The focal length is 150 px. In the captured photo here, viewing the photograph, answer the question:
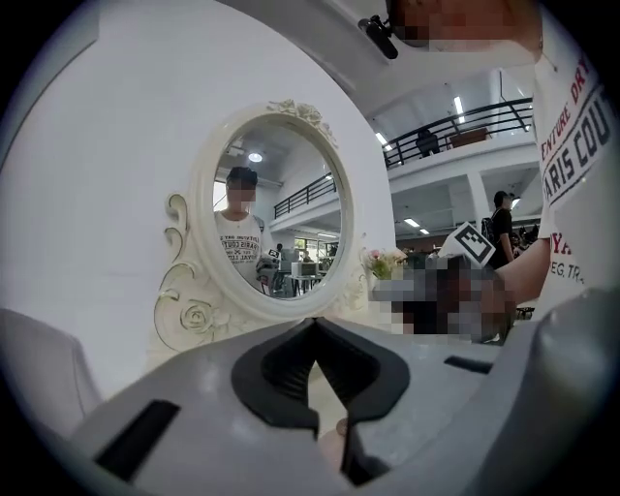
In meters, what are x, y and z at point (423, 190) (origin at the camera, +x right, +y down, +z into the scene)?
(2.345, -1.197, 2.510)

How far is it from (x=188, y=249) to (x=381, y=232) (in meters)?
0.81

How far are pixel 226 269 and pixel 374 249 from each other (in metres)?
0.62

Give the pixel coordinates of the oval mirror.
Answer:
(276,217)

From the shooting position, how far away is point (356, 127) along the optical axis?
0.72m

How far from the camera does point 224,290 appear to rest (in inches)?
10.42

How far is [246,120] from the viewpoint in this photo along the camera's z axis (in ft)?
0.97

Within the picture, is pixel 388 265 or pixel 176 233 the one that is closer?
pixel 176 233

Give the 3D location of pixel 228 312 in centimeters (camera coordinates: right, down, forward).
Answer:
(-17.8, 13.9, 27.3)

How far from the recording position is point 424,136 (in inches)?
88.75

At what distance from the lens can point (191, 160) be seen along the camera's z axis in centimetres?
22.8

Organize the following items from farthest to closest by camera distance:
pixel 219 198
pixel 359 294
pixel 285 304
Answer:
1. pixel 359 294
2. pixel 285 304
3. pixel 219 198

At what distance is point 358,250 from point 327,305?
0.25m

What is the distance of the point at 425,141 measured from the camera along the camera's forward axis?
2.27 m

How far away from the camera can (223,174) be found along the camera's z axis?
0.30m

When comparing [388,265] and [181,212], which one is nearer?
[181,212]

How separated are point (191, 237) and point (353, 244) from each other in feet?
1.61

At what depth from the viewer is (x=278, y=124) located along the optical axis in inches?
16.29
